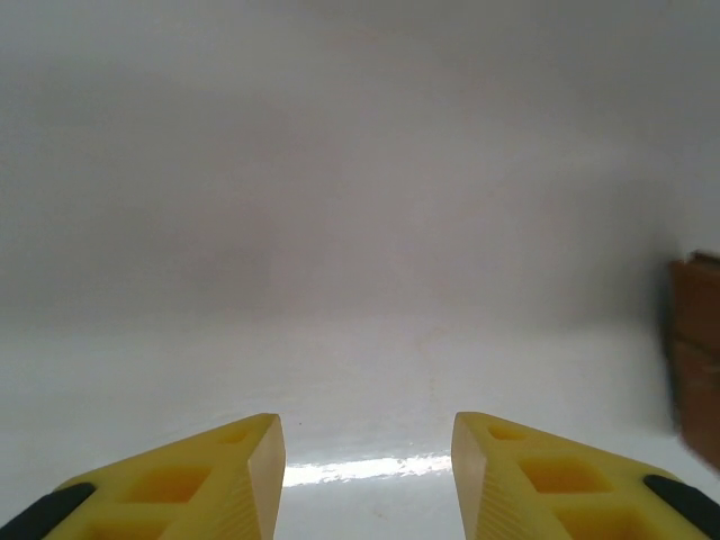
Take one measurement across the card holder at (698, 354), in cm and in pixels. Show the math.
Physical size ~ 10.0 cm
Edges: (695, 252), (695, 450)
Size in pixels = 450 - 252 = 198 px
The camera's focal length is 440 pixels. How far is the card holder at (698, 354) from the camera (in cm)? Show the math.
Distance = focal length * physical size / size in pixels = 440 * 10.0 / 198 = 22.2 cm
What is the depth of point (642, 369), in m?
0.23
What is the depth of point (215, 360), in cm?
17.4
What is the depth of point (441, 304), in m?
0.20
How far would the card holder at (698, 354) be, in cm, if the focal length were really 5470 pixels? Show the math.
Distance = focal length * physical size / size in pixels = 5470 * 10.0 / 198 = 276.3 cm
